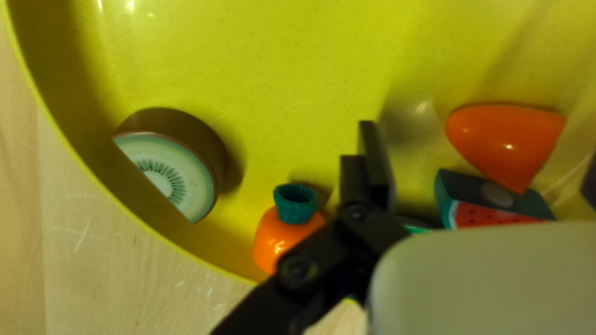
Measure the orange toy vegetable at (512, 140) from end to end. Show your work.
Physical span ~ 4.0 cm
Endpoints: (454, 111), (547, 158)
Apparent span = sqrt((547 - 454)**2 + (158 - 111)**2) = 104 px
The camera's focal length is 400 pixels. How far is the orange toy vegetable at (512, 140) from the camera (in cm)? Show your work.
Depth = focal length * physical span / apparent span = 400 * 4.0 / 104 = 15.4 cm
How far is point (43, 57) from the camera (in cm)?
13.9
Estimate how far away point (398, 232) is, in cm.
9.6
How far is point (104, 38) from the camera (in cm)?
15.1
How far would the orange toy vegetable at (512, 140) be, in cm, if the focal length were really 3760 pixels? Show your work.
Depth = focal length * physical span / apparent span = 3760 * 4.0 / 104 = 144.6 cm
